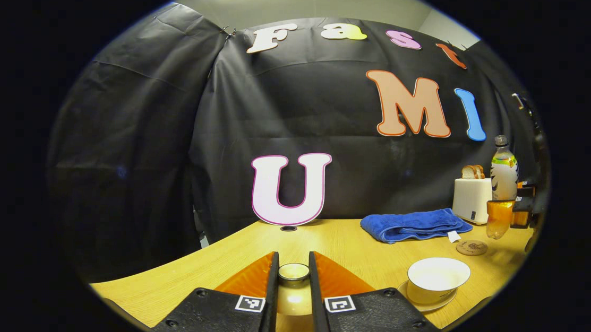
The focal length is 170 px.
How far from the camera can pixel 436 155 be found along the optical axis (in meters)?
0.543

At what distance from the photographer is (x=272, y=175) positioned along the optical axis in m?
0.691

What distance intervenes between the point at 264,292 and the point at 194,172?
723 mm

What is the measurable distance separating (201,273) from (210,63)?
1.072 metres

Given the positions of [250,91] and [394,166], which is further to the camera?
[250,91]

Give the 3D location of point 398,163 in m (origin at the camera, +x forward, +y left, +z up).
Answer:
(0.591, -0.410, 0.020)

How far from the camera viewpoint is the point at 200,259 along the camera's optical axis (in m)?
0.251

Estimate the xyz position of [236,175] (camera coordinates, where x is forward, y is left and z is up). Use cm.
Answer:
(68.8, 25.0, -4.2)

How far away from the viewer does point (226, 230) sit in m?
0.632

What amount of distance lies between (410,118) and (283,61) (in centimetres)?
65.7

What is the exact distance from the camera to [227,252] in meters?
0.311

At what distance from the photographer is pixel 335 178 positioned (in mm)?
664

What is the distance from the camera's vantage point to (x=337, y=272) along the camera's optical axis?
0.099m

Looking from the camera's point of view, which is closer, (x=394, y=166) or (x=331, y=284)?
(x=331, y=284)

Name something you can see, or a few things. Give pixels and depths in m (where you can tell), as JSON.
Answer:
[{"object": "toaster", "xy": [471, 199]}, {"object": "teacup lid", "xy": [293, 274], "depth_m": 0.103}, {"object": "bench", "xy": [211, 265], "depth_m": 0.236}, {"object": "coaster", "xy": [471, 247]}, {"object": "blue towel", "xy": [412, 224], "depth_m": 0.372}, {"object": "open teacup", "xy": [436, 279]}]

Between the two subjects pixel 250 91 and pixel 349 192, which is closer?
pixel 349 192

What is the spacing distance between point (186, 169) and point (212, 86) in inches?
19.51

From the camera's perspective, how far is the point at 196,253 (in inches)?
10.75
